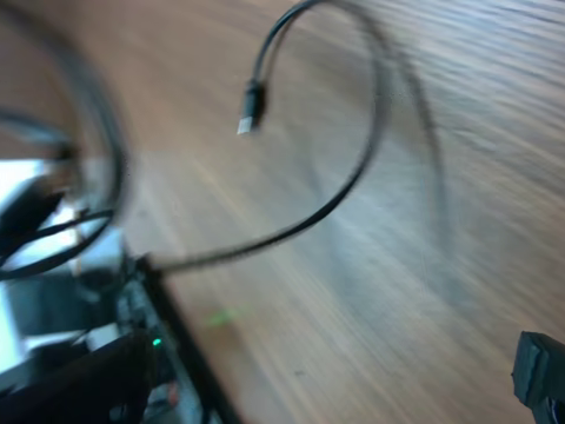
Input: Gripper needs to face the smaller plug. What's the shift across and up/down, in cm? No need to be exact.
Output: left by 6 centimetres and up by 3 centimetres
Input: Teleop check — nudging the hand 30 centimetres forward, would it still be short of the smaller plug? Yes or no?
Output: no
